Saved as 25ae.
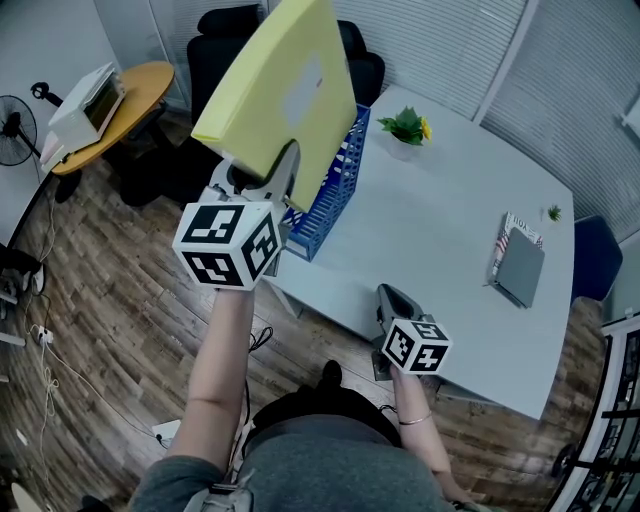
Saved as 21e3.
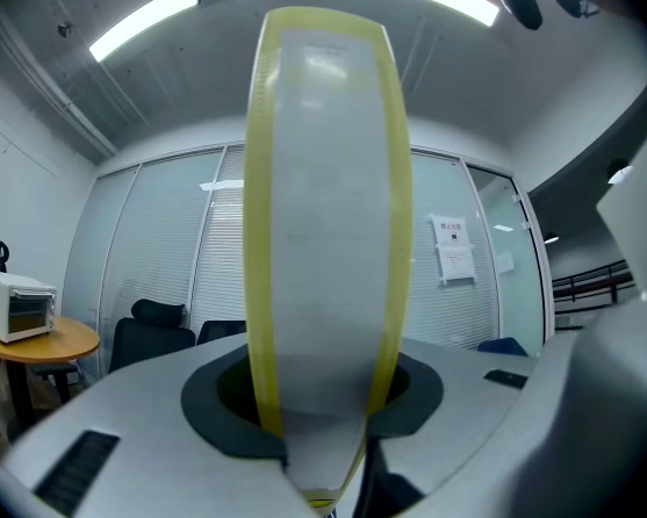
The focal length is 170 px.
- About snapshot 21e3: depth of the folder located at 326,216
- 2.2 in
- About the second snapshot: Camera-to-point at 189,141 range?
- 47.7 in
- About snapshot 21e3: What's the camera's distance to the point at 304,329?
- 2.5 in
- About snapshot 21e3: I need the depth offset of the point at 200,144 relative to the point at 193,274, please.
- 10.4 in
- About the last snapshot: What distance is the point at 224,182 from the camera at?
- 44.0 in
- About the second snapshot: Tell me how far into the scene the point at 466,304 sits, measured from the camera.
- 40.7 in
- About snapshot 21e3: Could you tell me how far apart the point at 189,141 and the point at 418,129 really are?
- 90.0 in
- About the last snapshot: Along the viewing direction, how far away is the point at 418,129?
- 54.2 in
